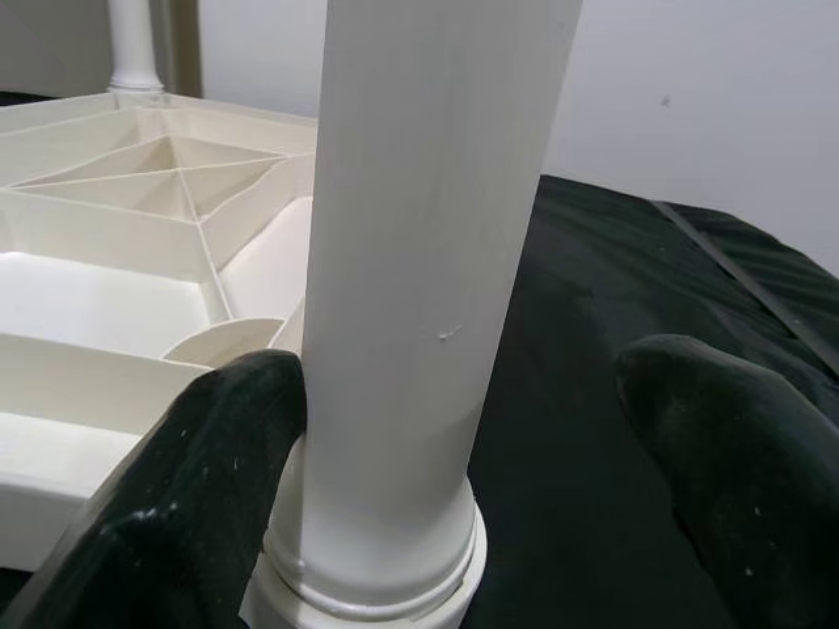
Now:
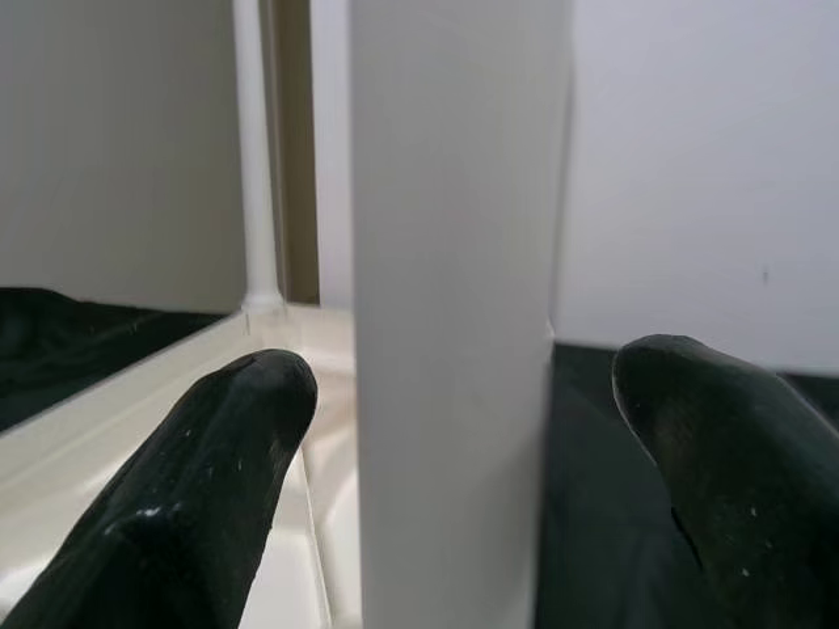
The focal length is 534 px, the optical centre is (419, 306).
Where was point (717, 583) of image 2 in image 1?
on the gripper
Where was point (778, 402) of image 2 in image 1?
on the gripper
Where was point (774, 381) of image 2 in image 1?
on the gripper
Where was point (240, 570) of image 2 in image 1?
on the gripper
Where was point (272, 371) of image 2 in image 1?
on the gripper
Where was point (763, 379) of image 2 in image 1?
on the gripper
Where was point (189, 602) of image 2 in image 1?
on the gripper
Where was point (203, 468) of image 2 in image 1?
on the gripper
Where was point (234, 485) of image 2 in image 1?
on the gripper
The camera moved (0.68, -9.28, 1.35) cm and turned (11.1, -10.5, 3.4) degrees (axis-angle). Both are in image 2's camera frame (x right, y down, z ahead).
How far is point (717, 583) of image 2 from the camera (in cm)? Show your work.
Match in image 1: it moves with the camera, so can't triangulate
Estimated depth ≈ 6.9 cm
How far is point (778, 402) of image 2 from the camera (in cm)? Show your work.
Match in image 1: it moves with the camera, so can't triangulate
Estimated depth ≈ 6.6 cm
